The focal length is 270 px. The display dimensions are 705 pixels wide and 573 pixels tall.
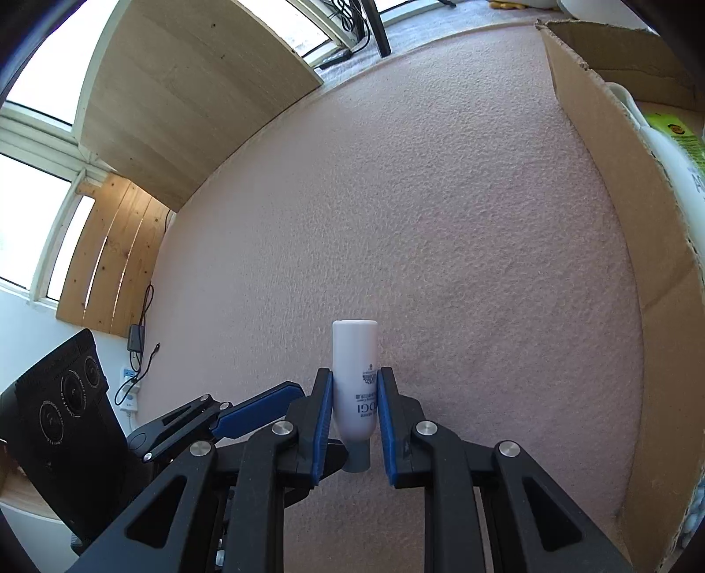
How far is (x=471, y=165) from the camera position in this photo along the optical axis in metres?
0.141

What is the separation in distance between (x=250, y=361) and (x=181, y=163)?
0.528 m

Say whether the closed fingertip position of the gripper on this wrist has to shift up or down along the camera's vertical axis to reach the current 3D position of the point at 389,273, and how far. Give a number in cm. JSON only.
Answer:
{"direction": "up", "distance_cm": 5.6}

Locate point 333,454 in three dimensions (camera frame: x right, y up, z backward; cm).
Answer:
(-0.9, -6.5, -10.7)

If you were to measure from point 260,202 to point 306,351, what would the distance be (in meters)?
0.199

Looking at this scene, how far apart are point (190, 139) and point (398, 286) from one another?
0.541m

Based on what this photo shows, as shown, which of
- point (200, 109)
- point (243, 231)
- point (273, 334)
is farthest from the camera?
point (200, 109)

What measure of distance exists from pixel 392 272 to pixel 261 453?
0.398 ft

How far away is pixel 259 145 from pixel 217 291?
24.7 cm

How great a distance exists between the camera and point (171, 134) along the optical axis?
0.380m

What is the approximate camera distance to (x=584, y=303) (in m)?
0.090

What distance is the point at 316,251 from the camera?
20.2cm

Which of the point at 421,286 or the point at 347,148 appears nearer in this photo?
the point at 421,286

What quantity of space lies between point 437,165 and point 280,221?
0.503 ft

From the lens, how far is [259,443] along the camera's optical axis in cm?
6.9

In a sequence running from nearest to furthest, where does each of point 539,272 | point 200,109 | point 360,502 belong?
point 539,272 < point 360,502 < point 200,109

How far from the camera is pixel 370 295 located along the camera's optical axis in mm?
163

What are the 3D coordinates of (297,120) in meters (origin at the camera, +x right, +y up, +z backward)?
(-0.077, 0.253, -0.304)

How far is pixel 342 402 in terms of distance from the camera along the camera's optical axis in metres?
0.111

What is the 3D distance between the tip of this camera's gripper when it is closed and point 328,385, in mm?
26

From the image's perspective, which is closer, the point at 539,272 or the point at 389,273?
the point at 539,272

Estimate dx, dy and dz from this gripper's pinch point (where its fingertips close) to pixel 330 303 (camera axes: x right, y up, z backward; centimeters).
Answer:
(-1.7, 3.8, -5.2)

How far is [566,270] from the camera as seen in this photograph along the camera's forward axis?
99 mm

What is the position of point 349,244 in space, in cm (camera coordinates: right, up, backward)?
(-0.3, 4.2, -18.4)

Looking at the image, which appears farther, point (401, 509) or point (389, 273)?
point (389, 273)

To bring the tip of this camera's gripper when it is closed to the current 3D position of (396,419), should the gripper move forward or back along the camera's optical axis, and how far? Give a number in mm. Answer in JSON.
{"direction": "back", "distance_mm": 47}

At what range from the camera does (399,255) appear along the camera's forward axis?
157 mm
